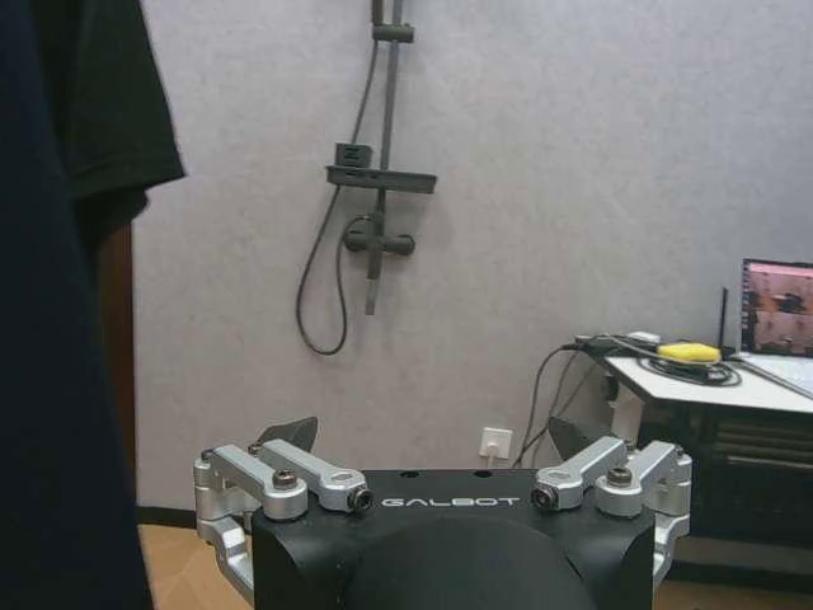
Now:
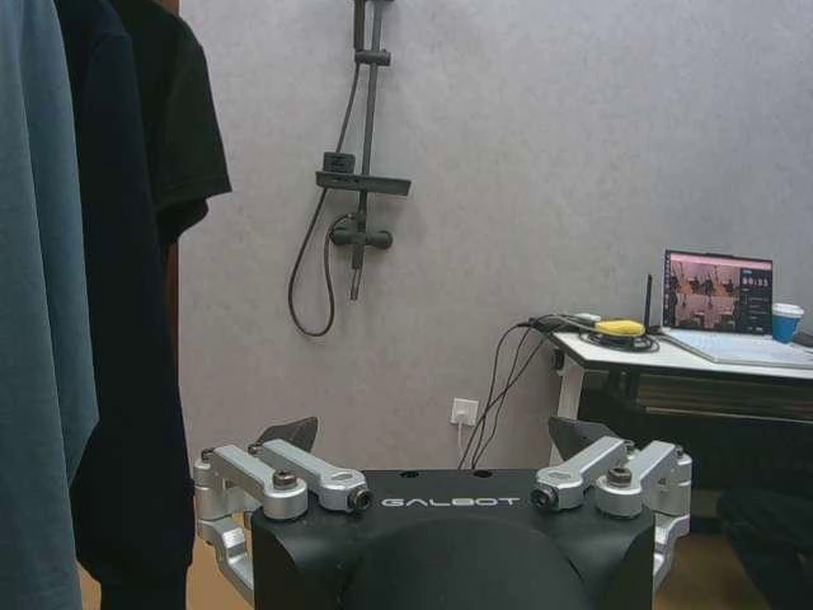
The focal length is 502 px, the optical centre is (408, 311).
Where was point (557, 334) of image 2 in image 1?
[610, 359]
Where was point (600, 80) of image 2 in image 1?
[662, 57]
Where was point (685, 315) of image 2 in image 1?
[770, 338]
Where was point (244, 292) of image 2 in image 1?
[246, 304]
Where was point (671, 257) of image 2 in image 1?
[750, 267]
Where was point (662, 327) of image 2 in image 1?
[739, 351]
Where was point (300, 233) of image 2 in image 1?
[309, 237]
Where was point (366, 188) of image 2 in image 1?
[385, 185]
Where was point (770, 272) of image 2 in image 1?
out of view
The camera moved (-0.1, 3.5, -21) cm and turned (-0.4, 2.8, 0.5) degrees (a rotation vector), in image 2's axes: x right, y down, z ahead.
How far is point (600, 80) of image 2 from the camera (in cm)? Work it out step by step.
In image 1: (662, 57)
Lens distortion: small
Corrected for the turn = (662, 57) rotated by (0.4, -2.8, -0.5) degrees = (631, 56)
Shift in x = 631 - 600 = 31 px
Pixels from centre = 631 - 408 = 223 px
Depth = (focal length · move right - pixels from centre · move ahead) / shift = (502 · (-0.1) - 223 · (-21)) / 31 = (-50.2 - (-4683)) / 31 = 4632.8 / 31 = 149.4 cm
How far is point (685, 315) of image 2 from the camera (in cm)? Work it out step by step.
In image 1: (770, 338)
Lens distortion: small
Corrected for the turn = (770, 338) rotated by (0.4, -2.8, -0.5) degrees = (734, 331)
Shift in x = 734 - 685 = 49 px
Pixels from centre = 734 - 408 = 326 px
Depth = (focal length · move right - pixels from centre · move ahead) / shift = (502 · (-0.1) - 326 · (-21)) / 49 = (-50.2 - (-6846)) / 49 = 6795.8 / 49 = 138.7 cm
